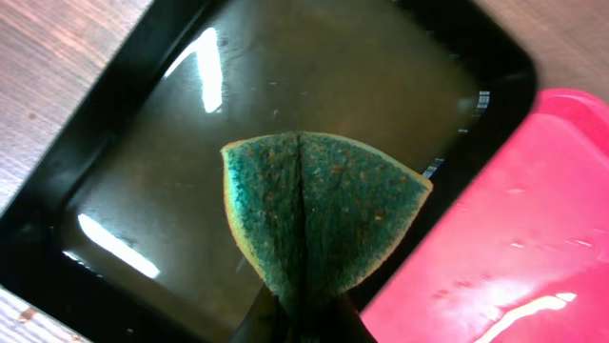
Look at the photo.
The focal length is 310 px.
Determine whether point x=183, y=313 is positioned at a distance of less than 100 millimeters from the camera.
No.
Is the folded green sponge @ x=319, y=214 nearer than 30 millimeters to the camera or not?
No.
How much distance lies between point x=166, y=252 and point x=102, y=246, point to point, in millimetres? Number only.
41
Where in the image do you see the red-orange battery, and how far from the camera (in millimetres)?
Red-orange battery not found.
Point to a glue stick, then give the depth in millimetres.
Not in frame.
